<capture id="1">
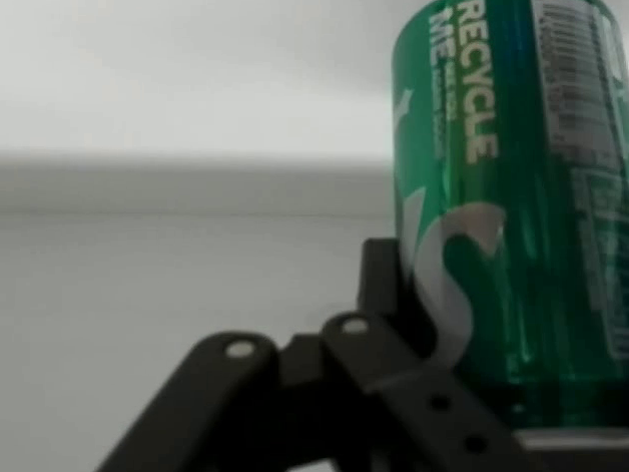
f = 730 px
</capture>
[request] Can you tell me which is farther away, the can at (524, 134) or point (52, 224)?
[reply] point (52, 224)
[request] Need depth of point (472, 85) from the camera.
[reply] 15.0 cm
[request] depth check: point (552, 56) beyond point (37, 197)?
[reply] no
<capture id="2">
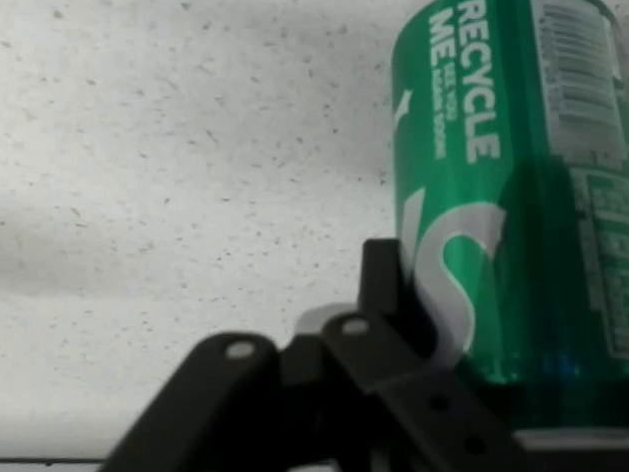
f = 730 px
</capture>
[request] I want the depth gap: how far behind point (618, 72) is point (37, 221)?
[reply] 13.4 cm
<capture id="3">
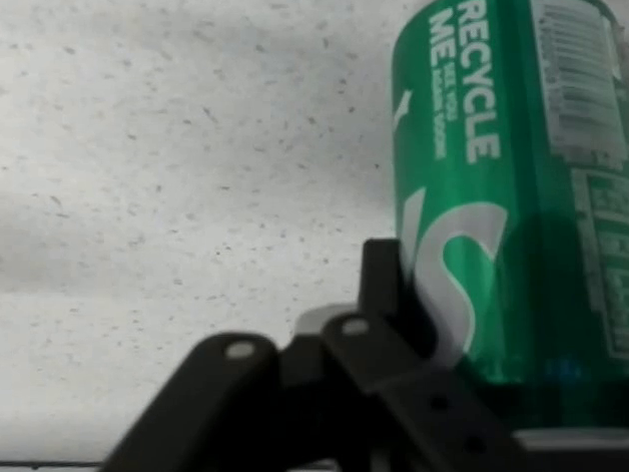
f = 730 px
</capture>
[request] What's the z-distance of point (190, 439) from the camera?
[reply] 9.8 cm
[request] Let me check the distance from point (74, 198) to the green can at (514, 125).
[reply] 16.1 cm
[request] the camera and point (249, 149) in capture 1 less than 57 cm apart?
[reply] yes
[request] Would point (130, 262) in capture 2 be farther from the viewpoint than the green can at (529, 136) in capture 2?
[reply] yes
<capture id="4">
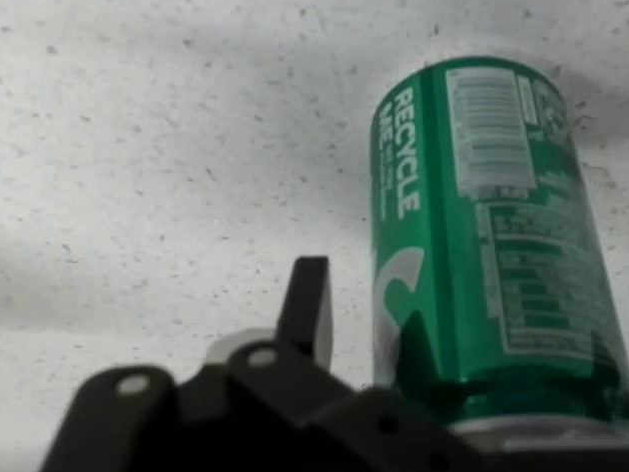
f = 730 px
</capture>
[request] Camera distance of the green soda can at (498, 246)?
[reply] 14.8 cm
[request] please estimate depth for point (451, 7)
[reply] 18.0 cm
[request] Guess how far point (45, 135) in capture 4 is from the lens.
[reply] 22.5 cm
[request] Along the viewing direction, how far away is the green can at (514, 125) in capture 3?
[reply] 14.2 cm
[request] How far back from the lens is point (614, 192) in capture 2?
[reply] 13.8 cm
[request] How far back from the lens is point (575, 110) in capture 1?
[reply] 14.3 cm
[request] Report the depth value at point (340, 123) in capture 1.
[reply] 36.9 cm
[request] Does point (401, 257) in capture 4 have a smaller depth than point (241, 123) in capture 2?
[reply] yes
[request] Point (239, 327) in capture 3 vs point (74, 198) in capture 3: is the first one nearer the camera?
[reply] no
